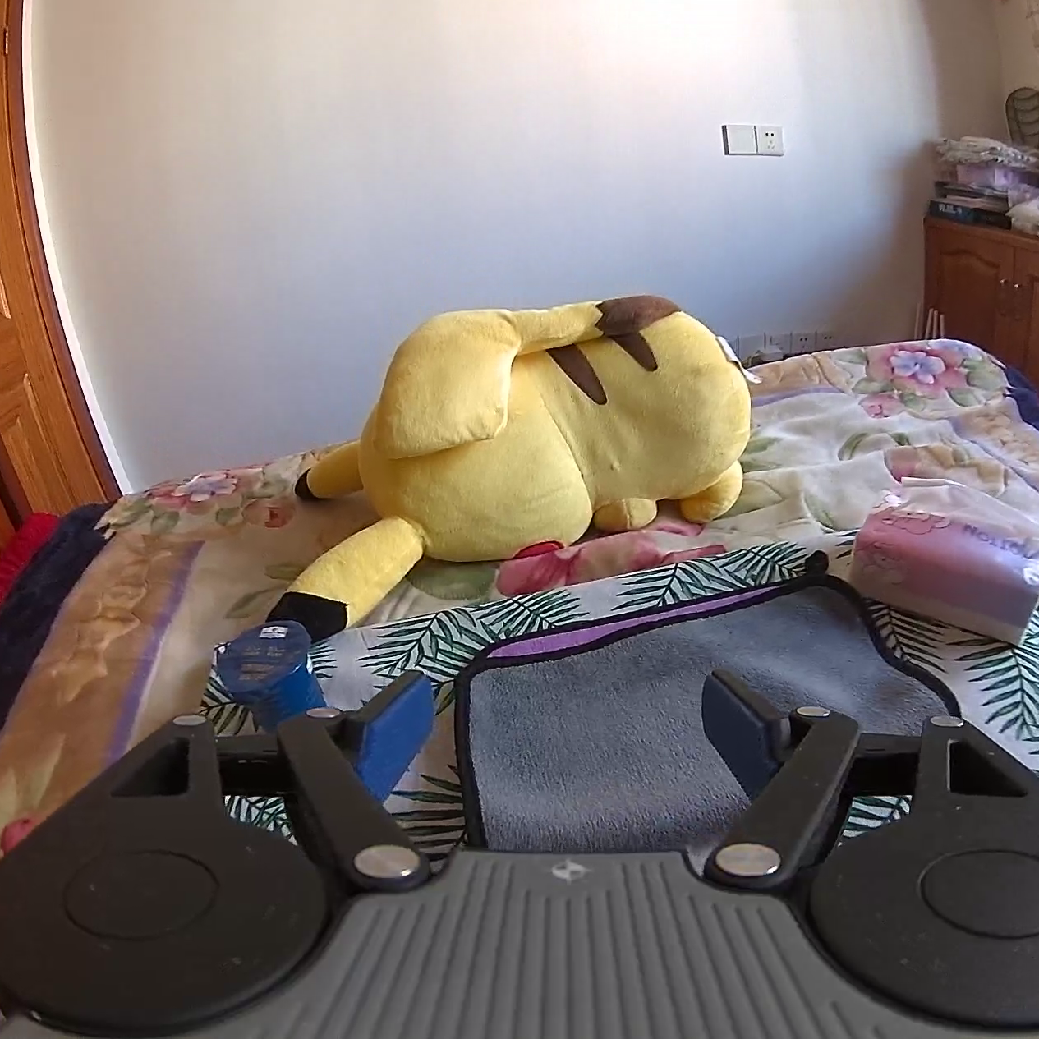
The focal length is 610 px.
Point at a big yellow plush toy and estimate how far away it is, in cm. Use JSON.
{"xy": [508, 432], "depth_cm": 52.4}
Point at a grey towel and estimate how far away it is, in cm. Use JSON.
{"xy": [586, 751], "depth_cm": 34.5}
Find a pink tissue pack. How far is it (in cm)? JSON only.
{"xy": [960, 573], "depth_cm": 37.8}
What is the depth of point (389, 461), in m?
0.516
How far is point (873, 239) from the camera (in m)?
1.466
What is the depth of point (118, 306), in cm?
122.4
